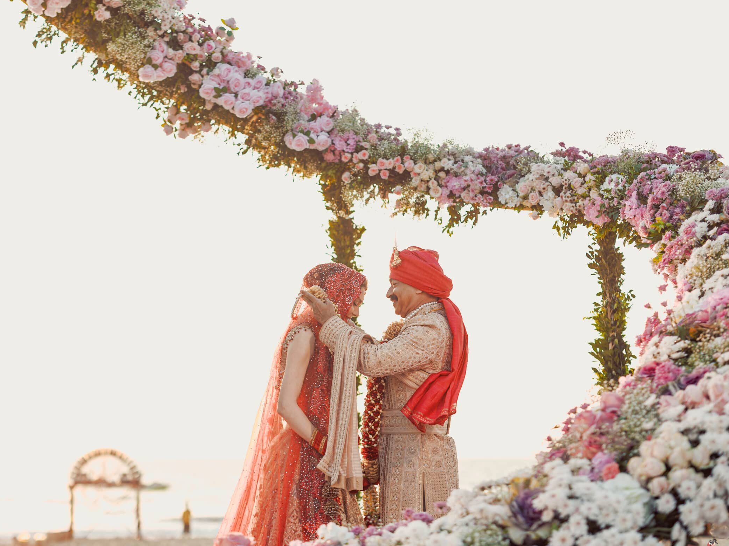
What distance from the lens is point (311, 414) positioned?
4.24 m

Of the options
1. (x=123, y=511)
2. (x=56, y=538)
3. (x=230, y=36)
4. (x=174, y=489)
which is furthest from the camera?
(x=174, y=489)

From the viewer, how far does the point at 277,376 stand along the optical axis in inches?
169

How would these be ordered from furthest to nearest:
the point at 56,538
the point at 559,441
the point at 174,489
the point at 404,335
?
the point at 174,489 > the point at 56,538 > the point at 404,335 > the point at 559,441

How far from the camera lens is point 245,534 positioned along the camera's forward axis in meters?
4.14

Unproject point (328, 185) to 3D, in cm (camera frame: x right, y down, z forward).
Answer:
(-29, -70, 559)

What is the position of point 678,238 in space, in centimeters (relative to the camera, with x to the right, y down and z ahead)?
(199, -22, 456)

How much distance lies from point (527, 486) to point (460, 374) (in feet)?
5.64

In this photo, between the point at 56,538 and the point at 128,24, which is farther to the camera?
the point at 56,538

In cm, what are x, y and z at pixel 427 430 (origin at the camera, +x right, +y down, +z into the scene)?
(38, 96, 431)

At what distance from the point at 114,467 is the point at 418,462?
4206 centimetres

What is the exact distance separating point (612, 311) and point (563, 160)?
1.38 m

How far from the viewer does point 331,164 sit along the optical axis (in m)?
5.45

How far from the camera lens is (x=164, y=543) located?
1956 centimetres

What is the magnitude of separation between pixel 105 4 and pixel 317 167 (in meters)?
1.87

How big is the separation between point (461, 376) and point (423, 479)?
0.67m

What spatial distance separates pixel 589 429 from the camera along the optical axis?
293 cm

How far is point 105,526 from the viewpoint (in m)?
25.0

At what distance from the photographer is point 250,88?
502 cm

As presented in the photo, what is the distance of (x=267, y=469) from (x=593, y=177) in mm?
3297

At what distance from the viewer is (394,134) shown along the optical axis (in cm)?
565

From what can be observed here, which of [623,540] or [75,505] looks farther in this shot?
[75,505]

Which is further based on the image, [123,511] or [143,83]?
[123,511]
